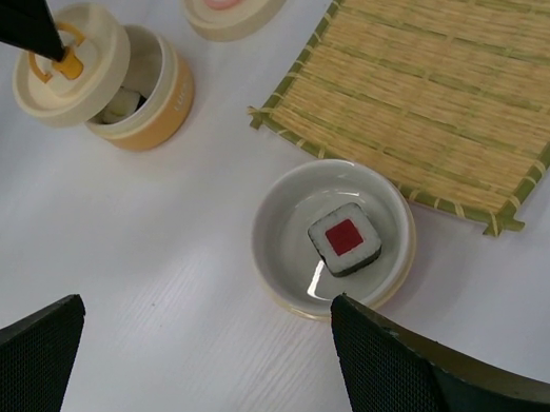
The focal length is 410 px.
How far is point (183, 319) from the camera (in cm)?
37.4
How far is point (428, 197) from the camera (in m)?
0.299
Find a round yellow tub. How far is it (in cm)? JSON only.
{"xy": [162, 95], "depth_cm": 37.6}
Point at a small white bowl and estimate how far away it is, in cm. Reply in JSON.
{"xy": [283, 274], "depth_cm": 32.3}
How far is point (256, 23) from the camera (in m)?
0.399
